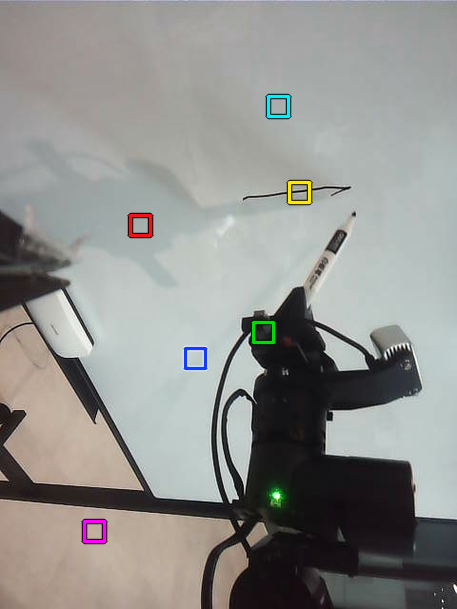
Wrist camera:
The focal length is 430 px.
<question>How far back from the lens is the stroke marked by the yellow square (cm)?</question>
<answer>It's roughly 48.2cm from the lens.</answer>
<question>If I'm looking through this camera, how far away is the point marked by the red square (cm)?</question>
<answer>Looks like 55.5cm.</answer>
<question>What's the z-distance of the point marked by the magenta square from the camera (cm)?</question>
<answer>Roughly 179.3cm from the viewpoint.</answer>
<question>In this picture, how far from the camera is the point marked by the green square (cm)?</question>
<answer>The depth is 32.7cm.</answer>
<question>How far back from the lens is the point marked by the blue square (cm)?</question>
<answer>It's roughly 67.0cm from the lens.</answer>
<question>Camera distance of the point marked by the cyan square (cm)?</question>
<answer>I'd estimate 43.6cm.</answer>
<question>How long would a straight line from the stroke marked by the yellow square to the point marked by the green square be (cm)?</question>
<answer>Straight line: 22.1cm.</answer>
